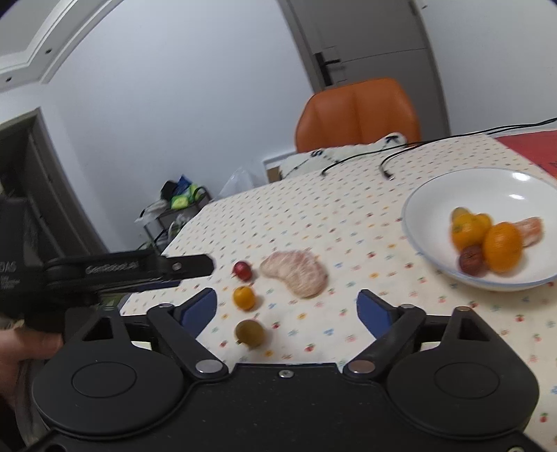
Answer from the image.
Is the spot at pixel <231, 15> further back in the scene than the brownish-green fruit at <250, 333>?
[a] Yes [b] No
a

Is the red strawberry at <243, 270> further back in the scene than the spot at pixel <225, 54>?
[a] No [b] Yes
a

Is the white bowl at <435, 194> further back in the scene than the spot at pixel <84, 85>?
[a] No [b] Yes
a

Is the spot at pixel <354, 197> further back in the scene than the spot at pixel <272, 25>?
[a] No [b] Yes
a

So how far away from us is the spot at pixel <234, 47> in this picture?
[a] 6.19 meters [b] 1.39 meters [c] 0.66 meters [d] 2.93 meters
b

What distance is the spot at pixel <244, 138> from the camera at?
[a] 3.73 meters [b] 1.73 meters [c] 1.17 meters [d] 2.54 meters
b

